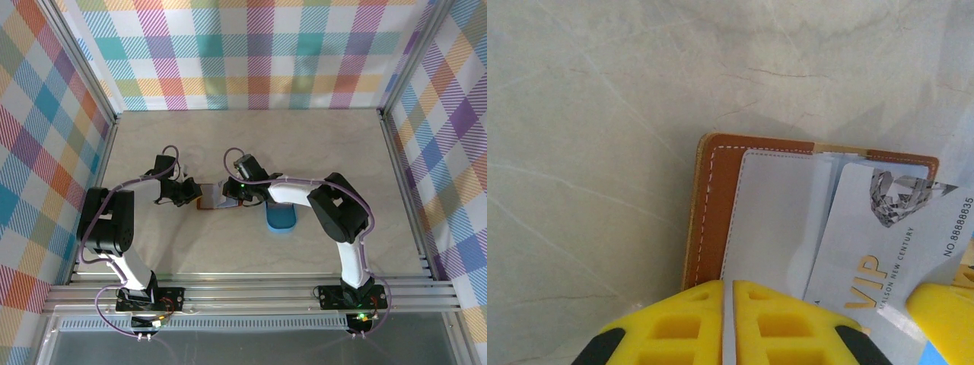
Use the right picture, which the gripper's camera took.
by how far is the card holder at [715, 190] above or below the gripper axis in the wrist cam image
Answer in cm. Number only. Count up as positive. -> 3.4
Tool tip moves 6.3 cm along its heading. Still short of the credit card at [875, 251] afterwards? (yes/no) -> No
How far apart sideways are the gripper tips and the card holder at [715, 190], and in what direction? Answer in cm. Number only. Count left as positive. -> 0.4
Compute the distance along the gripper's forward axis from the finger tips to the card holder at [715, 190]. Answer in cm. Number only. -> 0.6
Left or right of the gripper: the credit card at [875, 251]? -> right
